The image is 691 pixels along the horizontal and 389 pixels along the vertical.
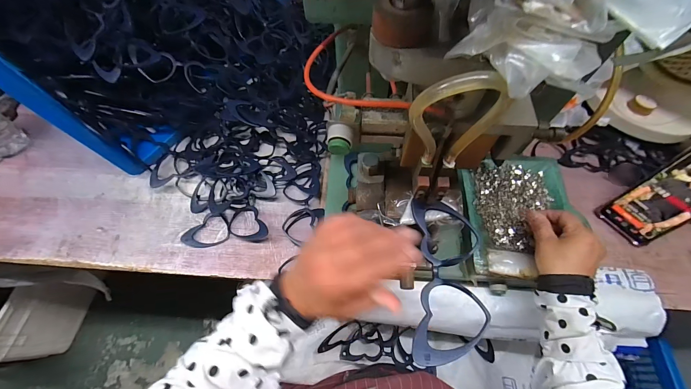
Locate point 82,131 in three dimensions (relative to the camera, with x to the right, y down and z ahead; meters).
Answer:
(-0.387, -0.092, 0.429)

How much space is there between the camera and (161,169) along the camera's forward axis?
54.2 centimetres

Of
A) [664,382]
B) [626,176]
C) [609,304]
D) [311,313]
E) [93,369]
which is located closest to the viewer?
[311,313]

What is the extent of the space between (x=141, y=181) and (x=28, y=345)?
0.88 meters

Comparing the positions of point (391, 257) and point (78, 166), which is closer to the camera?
point (391, 257)

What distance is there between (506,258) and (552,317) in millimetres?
85

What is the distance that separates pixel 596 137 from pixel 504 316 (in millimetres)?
409

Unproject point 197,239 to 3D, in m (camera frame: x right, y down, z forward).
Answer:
(-0.243, 0.075, 0.478)

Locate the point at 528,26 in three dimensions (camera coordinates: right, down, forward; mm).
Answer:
(81, -74, 129)

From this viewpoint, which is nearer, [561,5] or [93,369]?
[561,5]

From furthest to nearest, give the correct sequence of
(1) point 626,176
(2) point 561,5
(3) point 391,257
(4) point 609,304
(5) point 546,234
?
(1) point 626,176 > (4) point 609,304 > (5) point 546,234 > (3) point 391,257 > (2) point 561,5

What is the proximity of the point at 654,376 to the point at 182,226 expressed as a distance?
110.0 cm

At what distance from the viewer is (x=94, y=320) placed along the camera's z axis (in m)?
1.14

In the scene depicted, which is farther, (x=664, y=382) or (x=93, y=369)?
(x=93, y=369)

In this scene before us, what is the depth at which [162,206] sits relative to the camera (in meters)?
0.51

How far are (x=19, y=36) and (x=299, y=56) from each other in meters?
0.42

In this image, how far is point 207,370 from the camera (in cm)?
26.9

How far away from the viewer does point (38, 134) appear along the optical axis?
595 mm

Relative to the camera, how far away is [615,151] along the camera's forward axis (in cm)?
53.3

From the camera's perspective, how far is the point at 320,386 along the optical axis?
1.353ft

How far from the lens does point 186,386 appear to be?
0.26m

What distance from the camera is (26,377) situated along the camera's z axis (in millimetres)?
1002

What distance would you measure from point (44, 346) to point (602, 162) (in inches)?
64.86
